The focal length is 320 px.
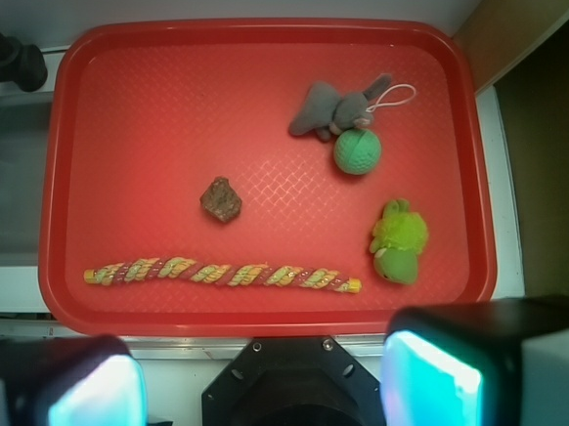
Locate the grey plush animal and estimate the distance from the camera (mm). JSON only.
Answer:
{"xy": [335, 107], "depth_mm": 297}

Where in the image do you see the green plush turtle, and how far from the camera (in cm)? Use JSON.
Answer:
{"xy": [399, 242], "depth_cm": 27.6}

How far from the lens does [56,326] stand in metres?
0.27

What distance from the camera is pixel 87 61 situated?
310 millimetres

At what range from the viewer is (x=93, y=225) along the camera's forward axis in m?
0.29

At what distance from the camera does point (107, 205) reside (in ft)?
0.95

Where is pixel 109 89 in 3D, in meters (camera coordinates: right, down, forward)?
(-0.174, -0.124, 0.308)

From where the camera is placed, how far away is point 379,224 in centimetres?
29.2

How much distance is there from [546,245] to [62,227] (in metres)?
0.45

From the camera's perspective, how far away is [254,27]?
1.038 feet

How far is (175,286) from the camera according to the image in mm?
283

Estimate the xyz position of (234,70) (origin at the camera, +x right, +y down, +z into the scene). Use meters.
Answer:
(-0.049, -0.141, 0.318)

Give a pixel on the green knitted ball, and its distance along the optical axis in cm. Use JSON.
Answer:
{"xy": [357, 150], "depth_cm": 28.5}

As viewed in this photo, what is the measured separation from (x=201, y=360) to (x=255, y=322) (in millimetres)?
62

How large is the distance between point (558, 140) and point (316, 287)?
0.24m

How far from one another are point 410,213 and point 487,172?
4.15 inches

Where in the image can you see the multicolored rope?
[224, 274]

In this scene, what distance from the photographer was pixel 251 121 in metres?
0.31
